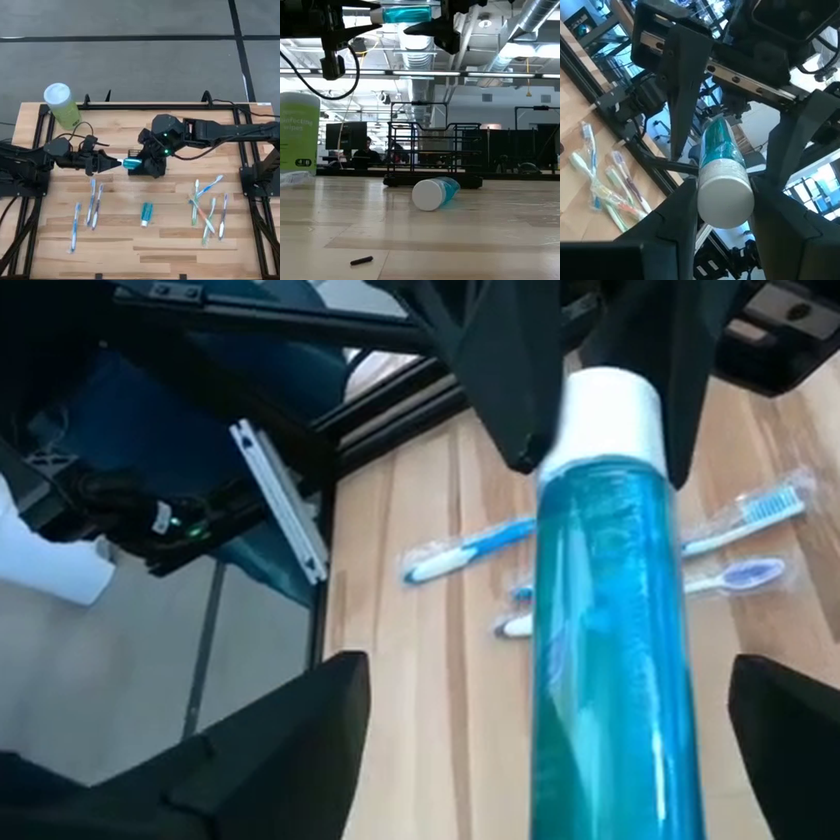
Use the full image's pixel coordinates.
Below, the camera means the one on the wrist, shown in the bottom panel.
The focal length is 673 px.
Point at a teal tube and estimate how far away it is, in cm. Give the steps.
Pixel: (607, 687)
Edge pixels: (535, 650), (686, 650)
Size in pixels = 686 − 535 = 151 px
Real size ≈ 2.0 cm
Distance = focal length × real size / size in pixels = 673 × 2.0 / 151 = 8.9 cm
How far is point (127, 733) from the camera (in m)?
2.225
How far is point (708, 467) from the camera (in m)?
0.410
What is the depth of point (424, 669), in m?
0.475
